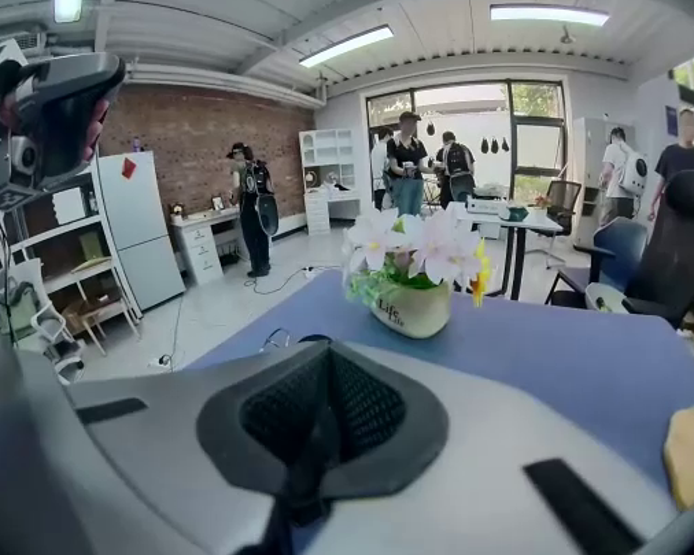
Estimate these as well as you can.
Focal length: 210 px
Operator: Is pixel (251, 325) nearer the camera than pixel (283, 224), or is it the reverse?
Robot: pixel (251, 325)
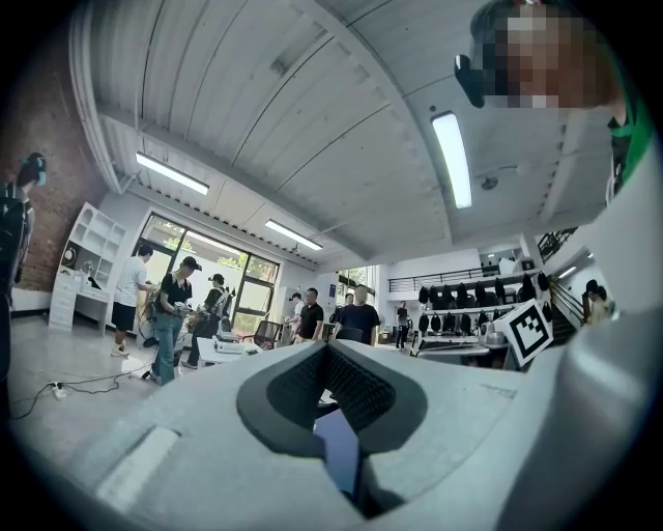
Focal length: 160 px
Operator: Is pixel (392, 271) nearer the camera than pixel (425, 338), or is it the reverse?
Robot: pixel (425, 338)
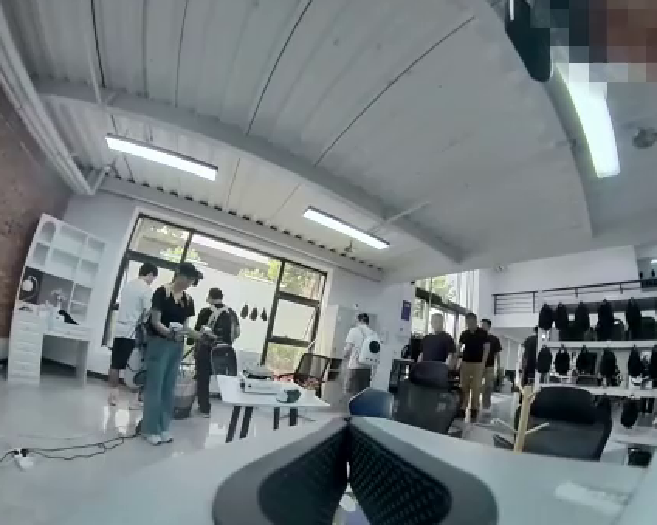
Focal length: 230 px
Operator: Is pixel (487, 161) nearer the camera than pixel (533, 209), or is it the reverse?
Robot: pixel (487, 161)
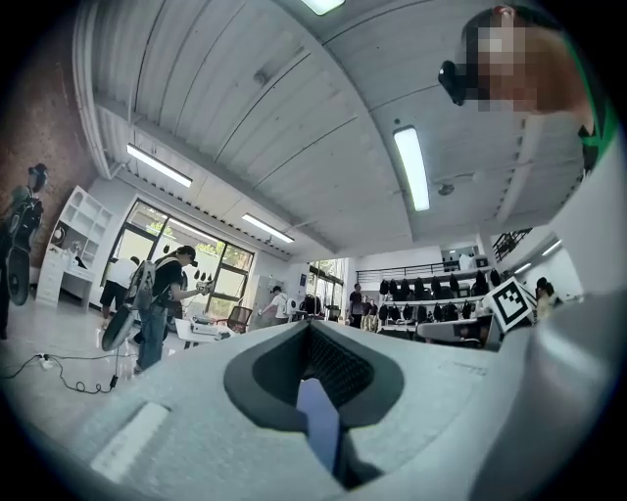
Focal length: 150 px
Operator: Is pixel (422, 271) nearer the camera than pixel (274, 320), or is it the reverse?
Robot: pixel (274, 320)
